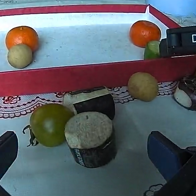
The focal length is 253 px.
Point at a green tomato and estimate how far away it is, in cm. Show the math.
Location: (50, 125)
Endpoints: (42, 144), (56, 104)
Size in pixels = sqrt((56 - 42)^2 + (144 - 104)^2) = 42 px
Actual size: about 3.3 cm
Distance from the camera = focal length * actual size / size in pixels = 253 * 3.3 / 42 = 19.9 cm
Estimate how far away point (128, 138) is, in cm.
20.2
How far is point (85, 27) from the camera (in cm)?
40.3
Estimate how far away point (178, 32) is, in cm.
17.6
